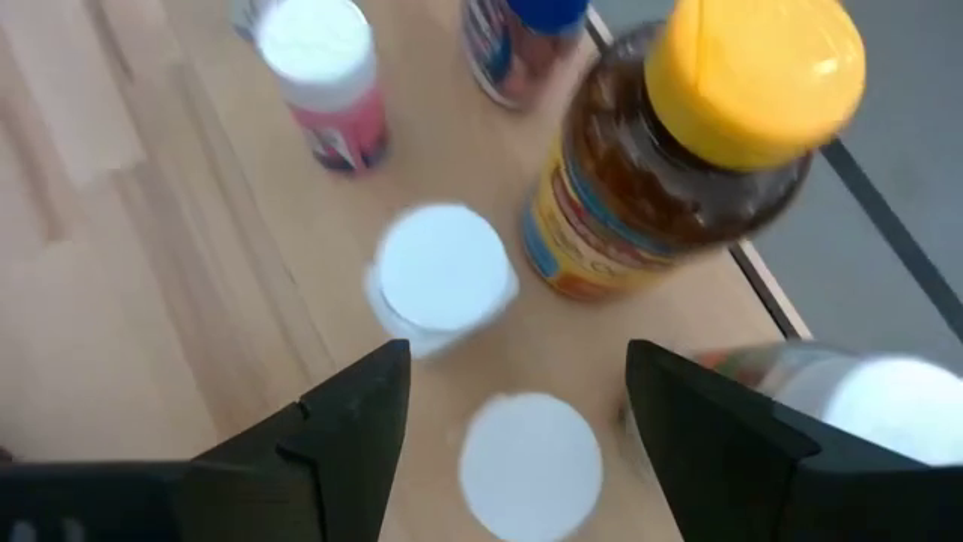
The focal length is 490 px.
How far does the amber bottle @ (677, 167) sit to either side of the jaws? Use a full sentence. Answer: The off-center distance of the amber bottle @ (677, 167) from the gripper centerline is 4.2 cm right.
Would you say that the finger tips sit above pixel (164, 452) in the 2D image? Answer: Yes.
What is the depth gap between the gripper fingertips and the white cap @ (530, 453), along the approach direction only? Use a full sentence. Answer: The along-axis distance from the fingertips to the white cap @ (530, 453) works out to 3.1 cm.
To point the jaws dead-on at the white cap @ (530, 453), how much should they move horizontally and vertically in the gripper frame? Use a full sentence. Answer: The alignment correction needed for the white cap @ (530, 453) in the gripper's frame is 0.6 cm right and 5.4 cm down.
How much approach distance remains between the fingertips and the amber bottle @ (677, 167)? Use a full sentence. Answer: Moving straight along its axis, the tool tip reaches the level of the amber bottle @ (677, 167) after 3.4 cm.
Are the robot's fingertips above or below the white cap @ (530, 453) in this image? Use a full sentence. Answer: The robot's fingertips appear above the white cap @ (530, 453) in the image.
